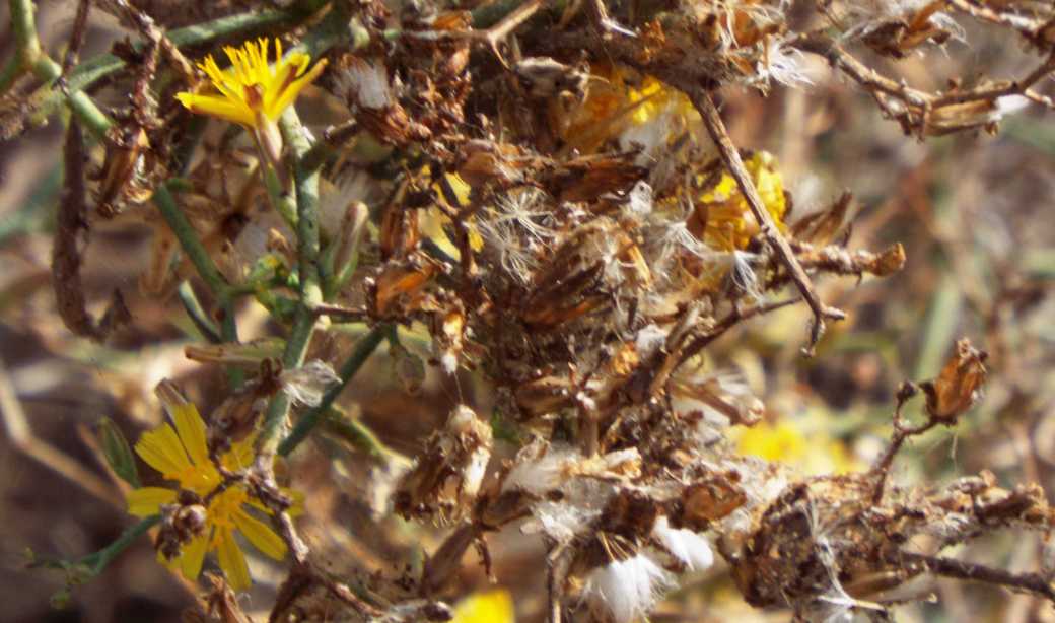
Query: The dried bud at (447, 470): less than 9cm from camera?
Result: No.
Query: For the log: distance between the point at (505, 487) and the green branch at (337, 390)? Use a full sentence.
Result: The 3D distance between the point at (505, 487) and the green branch at (337, 390) comes to 2.5cm.
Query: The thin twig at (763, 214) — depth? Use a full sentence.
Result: Looking through the camera, the thin twig at (763, 214) is about 22.5cm away.
